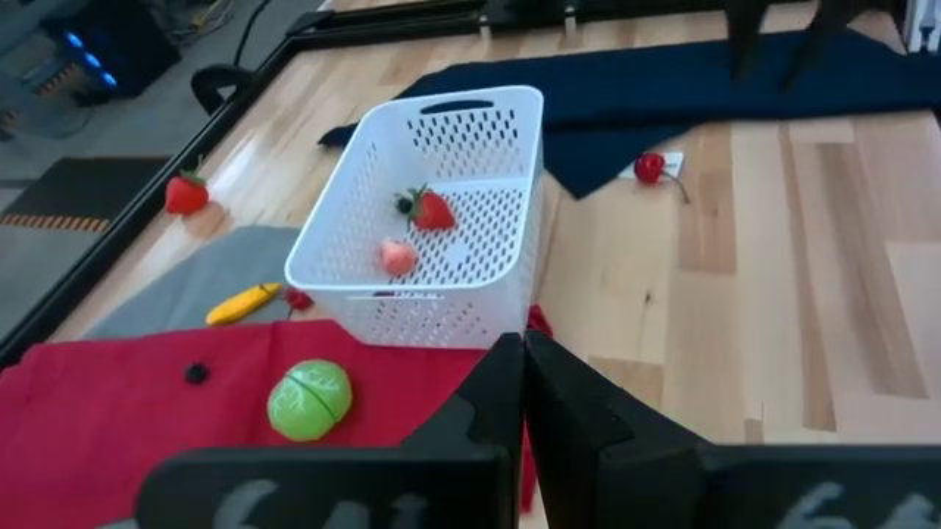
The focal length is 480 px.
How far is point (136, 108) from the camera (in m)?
2.861
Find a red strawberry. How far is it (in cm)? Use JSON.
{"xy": [187, 196], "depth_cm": 49.7}
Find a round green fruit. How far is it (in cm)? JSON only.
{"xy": [312, 396], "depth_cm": 29.0}
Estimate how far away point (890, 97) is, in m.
0.371
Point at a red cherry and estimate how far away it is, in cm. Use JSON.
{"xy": [652, 162], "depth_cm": 38.6}
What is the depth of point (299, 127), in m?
0.576
